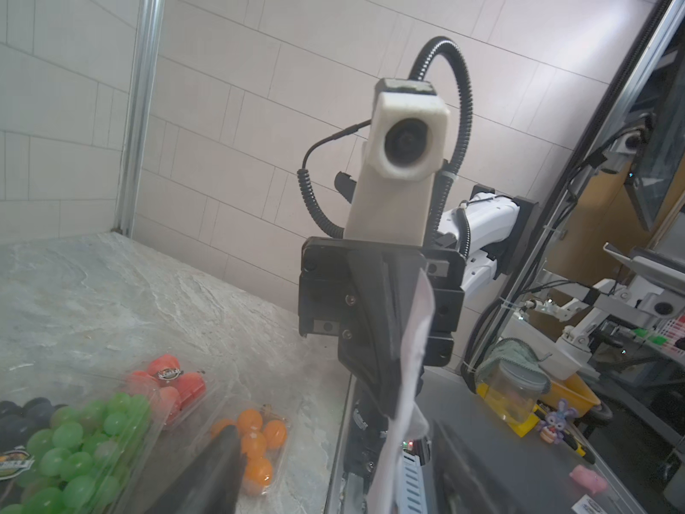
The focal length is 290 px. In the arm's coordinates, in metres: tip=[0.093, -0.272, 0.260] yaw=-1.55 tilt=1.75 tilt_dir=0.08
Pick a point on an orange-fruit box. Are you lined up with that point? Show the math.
Orange-fruit box: at (255, 445)
Spot straight below the gripper: below the picture
Offset right in the picture ≈ -0.023 m
Offset up in the picture ≈ 0.188 m
Picture right, in the arm's axes = (cos(yaw), sin(yaw)) = (cos(-1.55), sin(-1.55)) = (0.021, -1.000)
Picture up, in the arm's axes = (-sin(yaw), cos(yaw)) = (1.000, 0.021)
Move = offset right × picture right + offset up × picture up = -0.023 × (0.021, -1.000) + 0.188 × (1.000, 0.021) = (0.188, 0.027) m
Goal = tip + move = (0.093, -0.272) + (0.188, 0.027) = (0.281, -0.245) m
Length of the move = √(0.188² + 0.027²) = 0.190 m
Lined up (within 0.02 m)? 0.190 ≥ 0.02, so no
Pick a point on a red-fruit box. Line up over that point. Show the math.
Red-fruit box: at (168, 378)
Spot straight below the gripper: below the picture
Offset right in the picture ≈ -0.150 m
Offset up in the picture ≈ 0.232 m
Picture right, in the arm's axes = (cos(yaw), sin(yaw)) = (cos(-1.55), sin(-1.55)) = (0.021, -1.000)
Picture up, in the arm's axes = (-sin(yaw), cos(yaw)) = (1.000, 0.021)
Move = offset right × picture right + offset up × picture up = -0.150 × (0.021, -1.000) + 0.232 × (1.000, 0.021) = (0.229, 0.155) m
Goal = tip + move = (0.093, -0.272) + (0.229, 0.155) = (0.322, -0.117) m
Length of the move = √(0.229² + 0.155²) = 0.277 m
Lined up before moving (within 0.02 m)? 0.277 ≥ 0.02, so no
